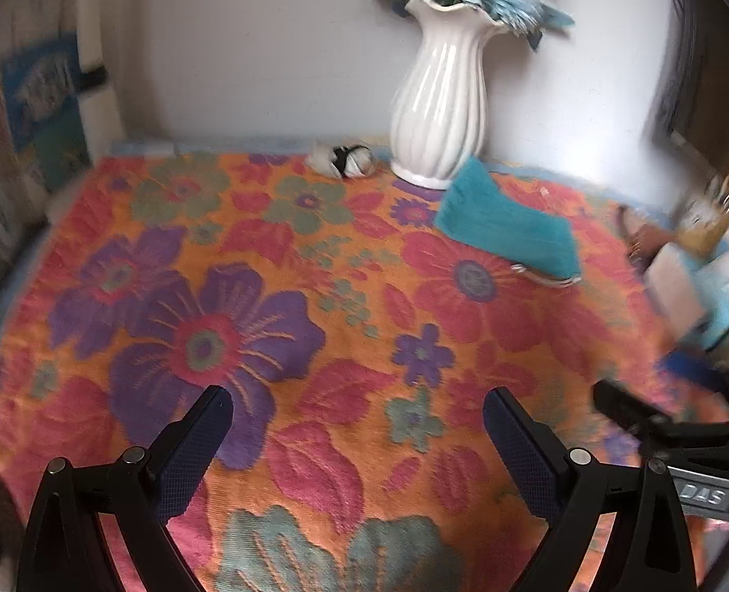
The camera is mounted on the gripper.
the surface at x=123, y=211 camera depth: 20.1 cm
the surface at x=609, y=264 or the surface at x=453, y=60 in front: the surface at x=453, y=60
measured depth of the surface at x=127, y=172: 22.0 cm
